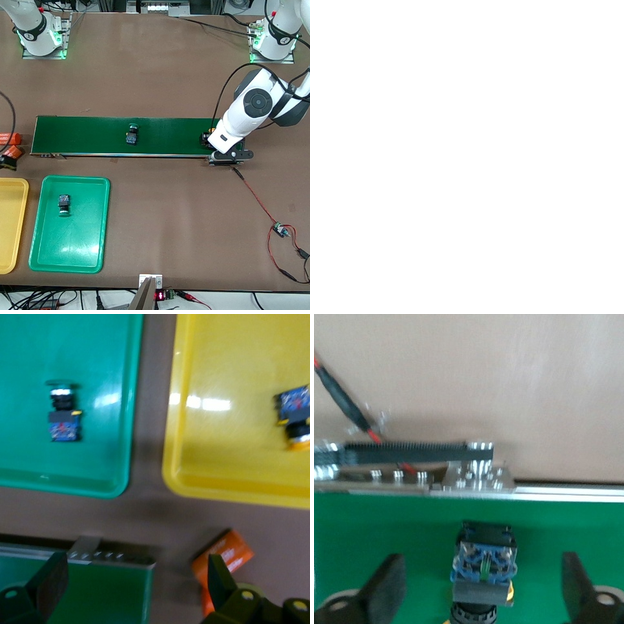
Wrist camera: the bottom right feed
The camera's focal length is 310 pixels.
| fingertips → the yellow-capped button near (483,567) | 1.2 cm |
